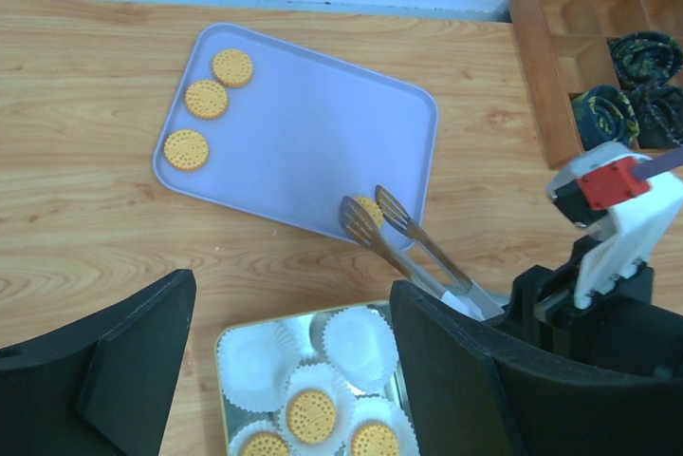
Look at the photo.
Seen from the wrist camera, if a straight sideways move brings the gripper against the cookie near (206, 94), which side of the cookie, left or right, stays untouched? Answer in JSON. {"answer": "left"}
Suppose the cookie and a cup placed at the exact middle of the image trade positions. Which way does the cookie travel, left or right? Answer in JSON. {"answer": "right"}
